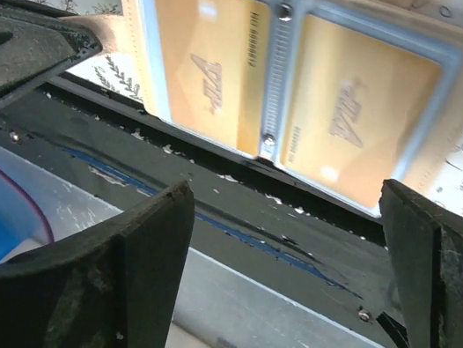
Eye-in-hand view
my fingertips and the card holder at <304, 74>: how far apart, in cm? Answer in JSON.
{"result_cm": 4.8}
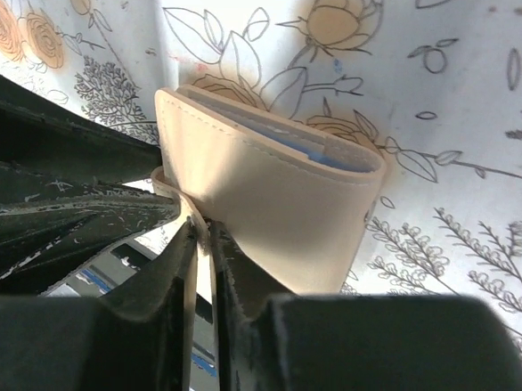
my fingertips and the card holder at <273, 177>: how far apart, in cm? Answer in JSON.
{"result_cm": 4.4}
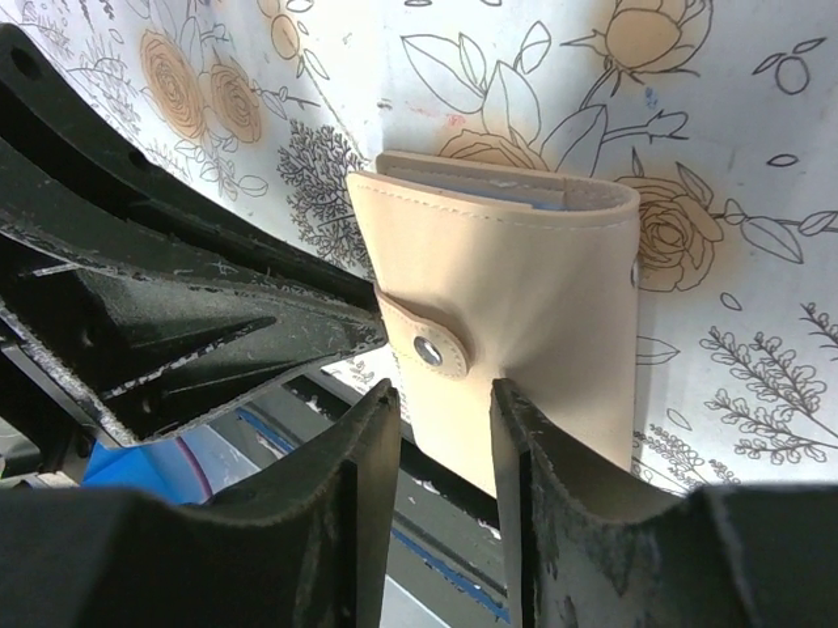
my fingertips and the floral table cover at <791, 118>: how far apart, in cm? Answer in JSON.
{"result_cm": 9.6}
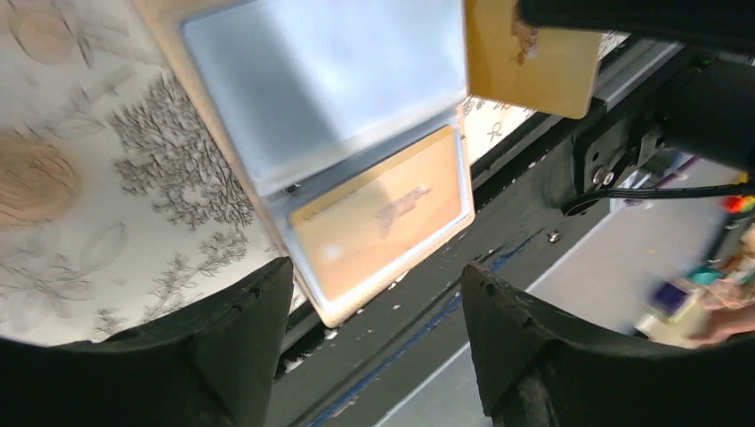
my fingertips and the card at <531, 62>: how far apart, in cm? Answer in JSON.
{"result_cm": 9.7}
